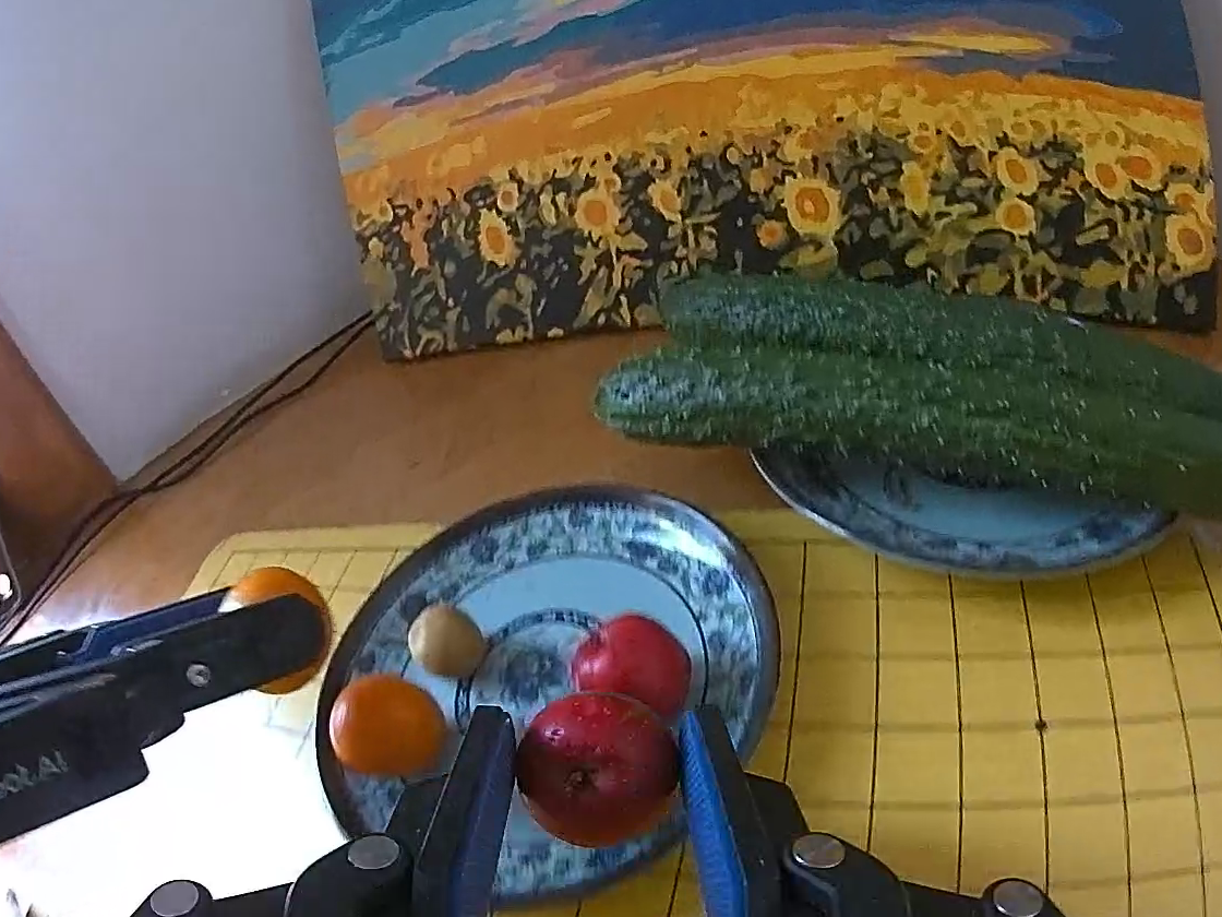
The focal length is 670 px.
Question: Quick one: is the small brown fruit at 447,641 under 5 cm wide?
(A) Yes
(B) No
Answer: (A)

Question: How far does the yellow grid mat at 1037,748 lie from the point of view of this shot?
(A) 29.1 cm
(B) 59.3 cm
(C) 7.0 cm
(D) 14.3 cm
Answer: (D)

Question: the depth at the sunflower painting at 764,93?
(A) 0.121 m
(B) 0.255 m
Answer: (B)

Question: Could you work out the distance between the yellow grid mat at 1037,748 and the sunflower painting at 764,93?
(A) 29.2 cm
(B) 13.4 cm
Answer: (A)

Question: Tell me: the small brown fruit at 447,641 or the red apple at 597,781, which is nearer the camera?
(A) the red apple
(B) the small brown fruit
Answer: (A)

